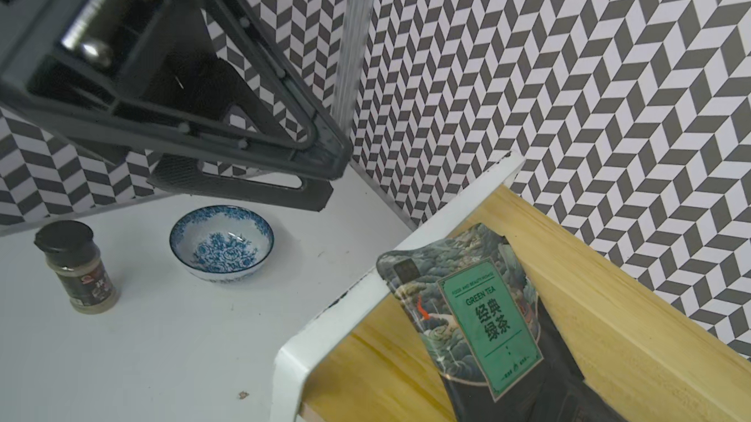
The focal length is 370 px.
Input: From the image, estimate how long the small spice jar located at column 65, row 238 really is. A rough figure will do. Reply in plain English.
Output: 4 inches, roughly.
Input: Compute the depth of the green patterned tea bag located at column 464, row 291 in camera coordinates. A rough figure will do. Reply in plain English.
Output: Its depth is about 6 inches.
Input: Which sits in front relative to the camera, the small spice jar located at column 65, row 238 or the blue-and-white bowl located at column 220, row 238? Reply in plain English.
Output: Closer: the small spice jar
